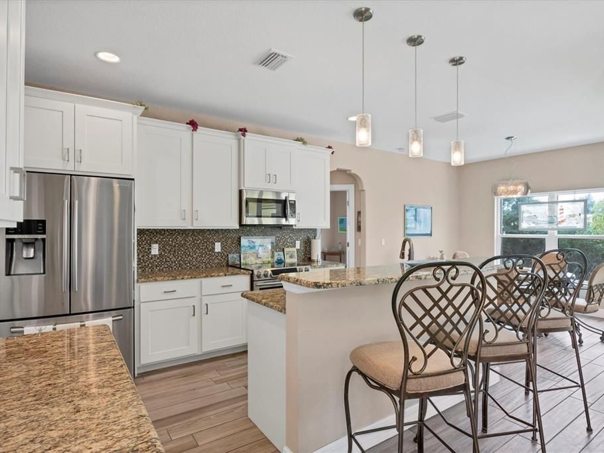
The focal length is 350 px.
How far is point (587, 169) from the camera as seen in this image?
17.9ft

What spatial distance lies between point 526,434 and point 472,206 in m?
5.42

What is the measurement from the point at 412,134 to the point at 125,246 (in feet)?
8.42

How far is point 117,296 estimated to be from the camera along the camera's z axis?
9.83ft

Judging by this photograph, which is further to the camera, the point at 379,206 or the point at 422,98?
the point at 379,206

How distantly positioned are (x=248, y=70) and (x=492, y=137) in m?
3.87

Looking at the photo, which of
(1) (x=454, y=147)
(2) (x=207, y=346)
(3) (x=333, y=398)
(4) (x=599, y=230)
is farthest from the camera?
(4) (x=599, y=230)

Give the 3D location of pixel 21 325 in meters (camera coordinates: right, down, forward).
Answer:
(-2.14, 0.75, 2.64)

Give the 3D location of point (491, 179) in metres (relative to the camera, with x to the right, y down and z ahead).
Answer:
(3.64, -0.91, 6.66)

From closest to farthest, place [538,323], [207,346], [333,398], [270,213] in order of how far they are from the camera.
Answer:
[333,398] < [538,323] < [207,346] < [270,213]

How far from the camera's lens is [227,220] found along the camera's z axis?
12.9 ft

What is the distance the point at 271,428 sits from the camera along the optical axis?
7.07 ft

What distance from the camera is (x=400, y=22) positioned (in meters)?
2.27

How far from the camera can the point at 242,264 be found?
4.35 meters

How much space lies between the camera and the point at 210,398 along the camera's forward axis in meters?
2.75

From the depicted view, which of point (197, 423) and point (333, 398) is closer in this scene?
point (333, 398)

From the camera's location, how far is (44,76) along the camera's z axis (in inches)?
119

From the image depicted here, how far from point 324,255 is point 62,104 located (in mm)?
5578

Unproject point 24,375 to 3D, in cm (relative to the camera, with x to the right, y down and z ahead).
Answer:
(-81, 43, 101)

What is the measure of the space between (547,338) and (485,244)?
2756 millimetres

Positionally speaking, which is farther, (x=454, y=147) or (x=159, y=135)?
(x=159, y=135)

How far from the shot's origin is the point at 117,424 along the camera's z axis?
744 millimetres

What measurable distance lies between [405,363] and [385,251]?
463 centimetres
